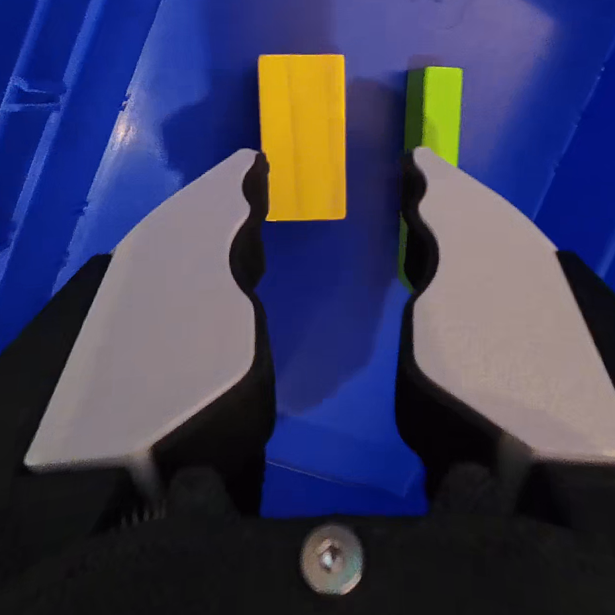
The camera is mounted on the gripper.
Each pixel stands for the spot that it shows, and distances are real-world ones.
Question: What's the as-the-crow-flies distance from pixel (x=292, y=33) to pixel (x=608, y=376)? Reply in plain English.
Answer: About 17.7 cm apart.

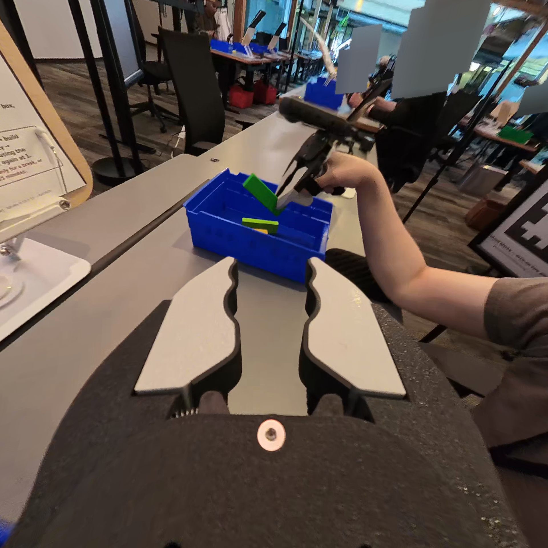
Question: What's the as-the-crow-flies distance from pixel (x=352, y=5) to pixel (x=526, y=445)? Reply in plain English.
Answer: About 760.0 cm apart.

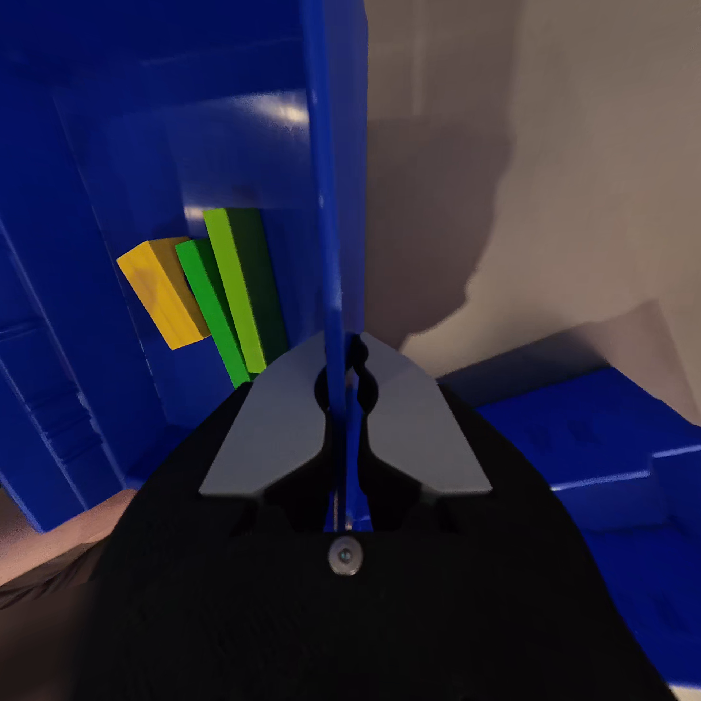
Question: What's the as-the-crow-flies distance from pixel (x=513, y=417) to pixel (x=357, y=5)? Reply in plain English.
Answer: About 24.2 cm apart.

